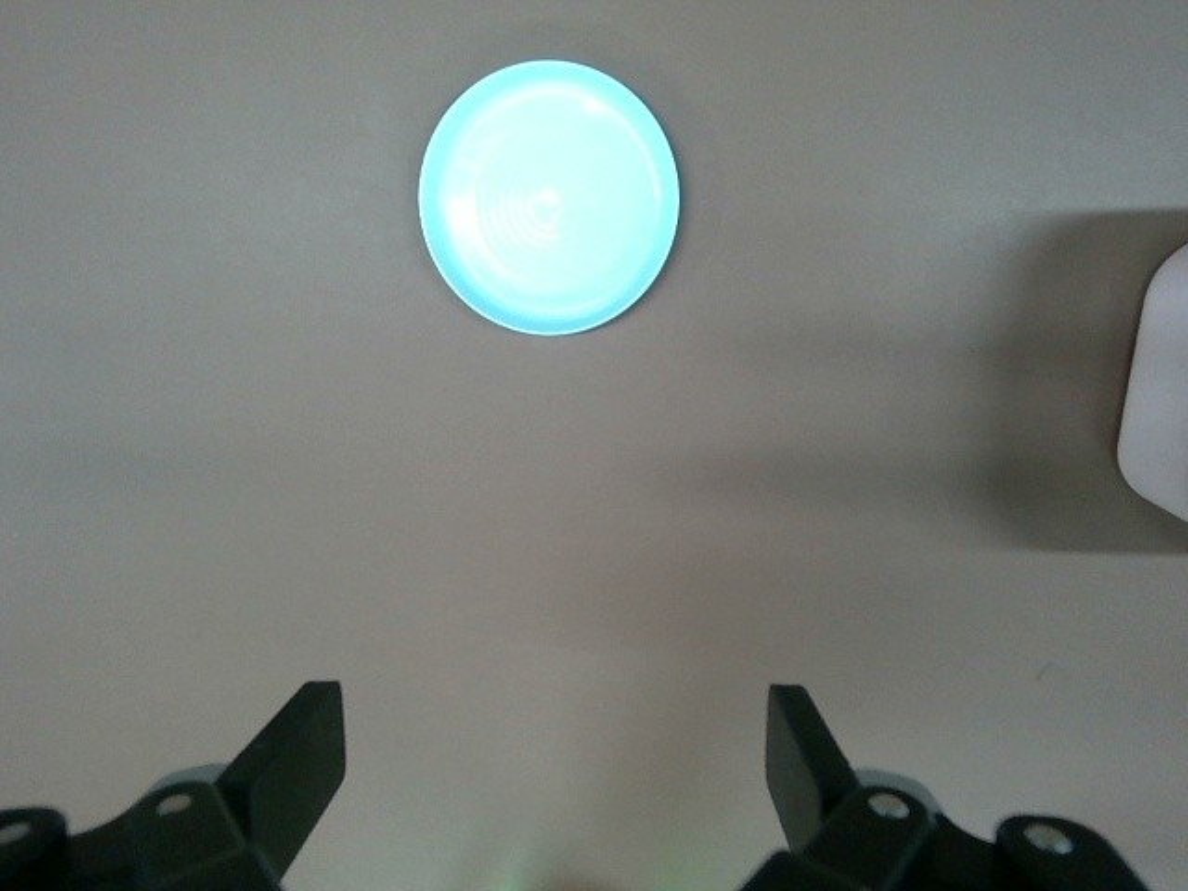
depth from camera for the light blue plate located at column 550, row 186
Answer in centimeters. Roughly 51.9 centimeters.
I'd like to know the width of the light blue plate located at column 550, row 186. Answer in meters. About 0.185 meters across.
